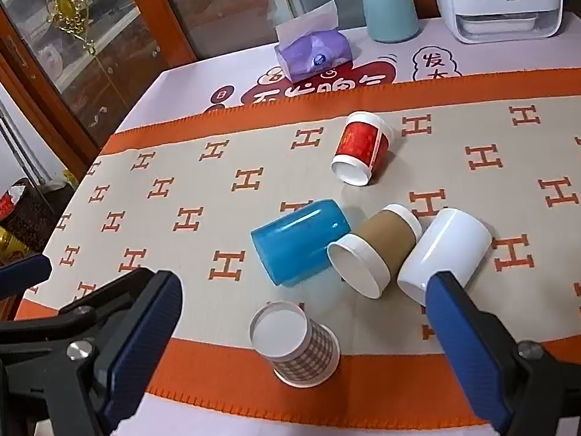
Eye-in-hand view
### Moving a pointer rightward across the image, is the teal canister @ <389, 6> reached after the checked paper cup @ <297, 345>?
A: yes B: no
A

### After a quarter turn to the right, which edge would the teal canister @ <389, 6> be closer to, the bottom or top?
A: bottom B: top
A

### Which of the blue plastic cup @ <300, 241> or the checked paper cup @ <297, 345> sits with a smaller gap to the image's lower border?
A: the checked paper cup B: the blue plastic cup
A

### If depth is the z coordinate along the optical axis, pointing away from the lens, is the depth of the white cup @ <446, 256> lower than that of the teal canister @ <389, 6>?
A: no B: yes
B

